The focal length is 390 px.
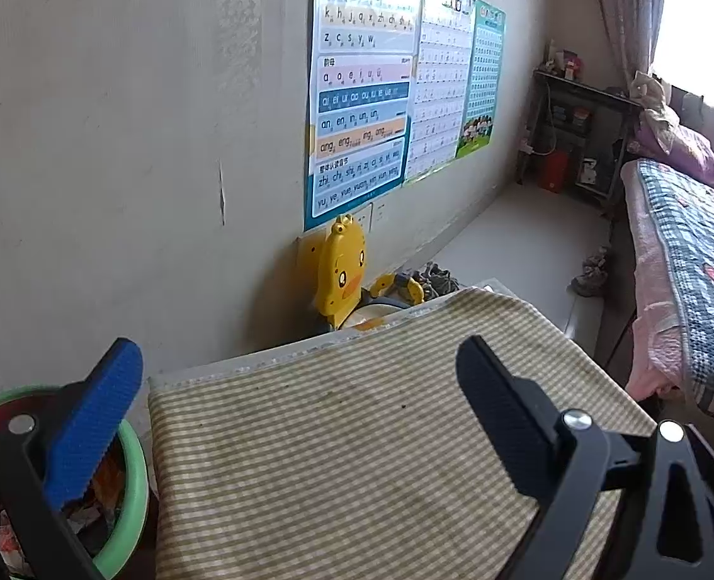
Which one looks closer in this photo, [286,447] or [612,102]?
[286,447]

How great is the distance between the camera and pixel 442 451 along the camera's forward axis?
0.373 m

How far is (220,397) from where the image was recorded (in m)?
0.391

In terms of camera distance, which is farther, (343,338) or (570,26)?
(570,26)

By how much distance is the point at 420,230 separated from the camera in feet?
4.264

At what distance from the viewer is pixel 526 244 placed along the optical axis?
1.670m

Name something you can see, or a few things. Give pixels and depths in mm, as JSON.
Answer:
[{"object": "yellow checked cloth", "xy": [354, 466], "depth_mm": 351}, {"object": "green-rimmed trash bin", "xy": [131, 472], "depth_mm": 267}, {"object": "yellow duck toy", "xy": [339, 277], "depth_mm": 803}]

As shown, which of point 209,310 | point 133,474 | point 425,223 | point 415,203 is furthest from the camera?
point 425,223

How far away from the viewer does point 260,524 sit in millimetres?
291

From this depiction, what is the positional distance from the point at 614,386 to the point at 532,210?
173.4 centimetres

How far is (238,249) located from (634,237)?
1181mm

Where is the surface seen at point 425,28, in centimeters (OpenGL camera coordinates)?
(19.8, 64.4, -80.7)

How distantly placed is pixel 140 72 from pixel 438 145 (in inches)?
37.84

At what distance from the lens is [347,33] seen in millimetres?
611

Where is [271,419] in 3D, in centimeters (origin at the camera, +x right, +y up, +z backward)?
(-8.4, -13.6, -38.1)

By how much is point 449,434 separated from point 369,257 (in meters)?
0.729

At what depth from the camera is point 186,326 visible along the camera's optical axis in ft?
2.103

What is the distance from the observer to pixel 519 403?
0.084 meters
